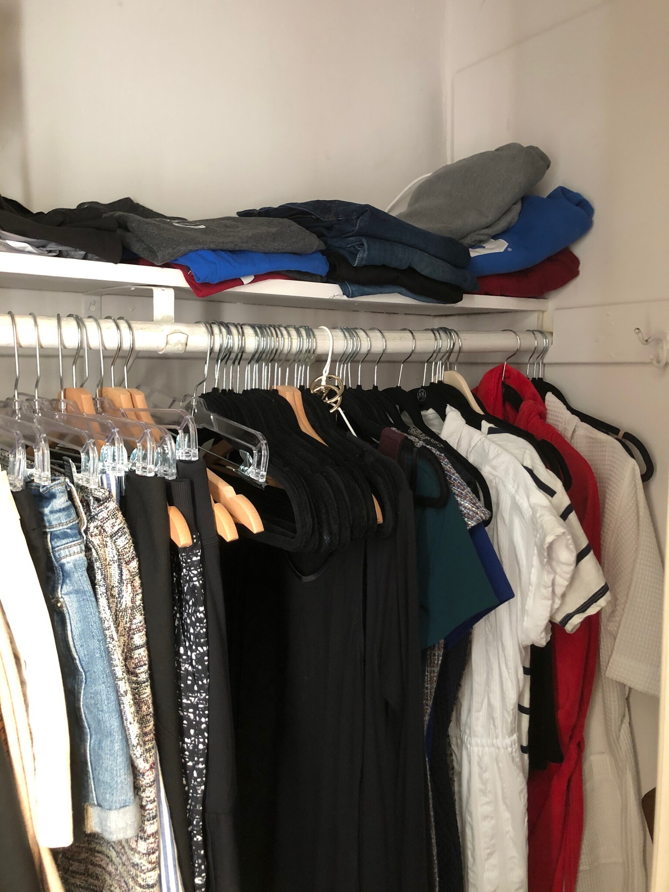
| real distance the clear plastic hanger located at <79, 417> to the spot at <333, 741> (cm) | 50.1 |
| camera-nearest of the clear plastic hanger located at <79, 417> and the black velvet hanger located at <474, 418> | clear plastic hanger |
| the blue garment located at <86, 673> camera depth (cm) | 89.6 |
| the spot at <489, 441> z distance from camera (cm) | 129.2 |
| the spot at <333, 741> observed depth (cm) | 112.1 |
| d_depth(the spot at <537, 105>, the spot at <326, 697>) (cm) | 53.9 |
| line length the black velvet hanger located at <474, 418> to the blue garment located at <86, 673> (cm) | 71.1 |
